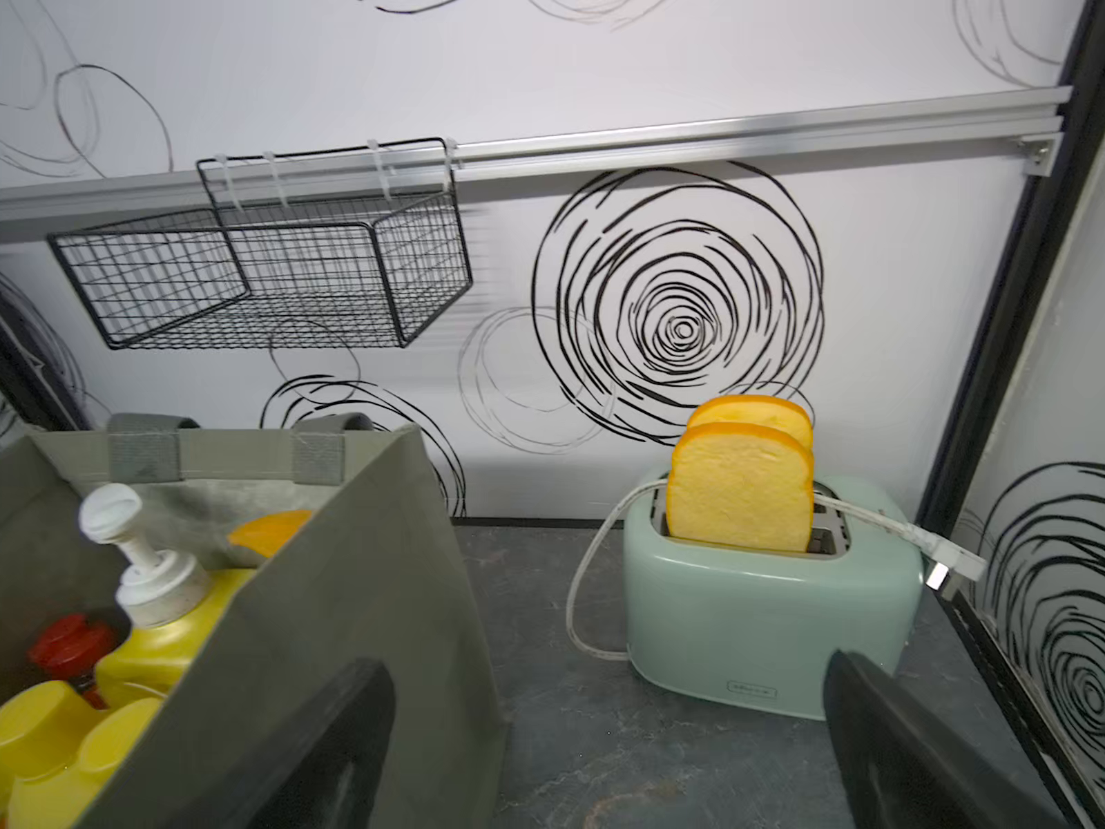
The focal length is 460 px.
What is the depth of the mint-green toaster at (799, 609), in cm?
33.0
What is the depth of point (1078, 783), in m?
0.387
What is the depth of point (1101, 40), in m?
0.348
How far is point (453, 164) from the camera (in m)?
0.435
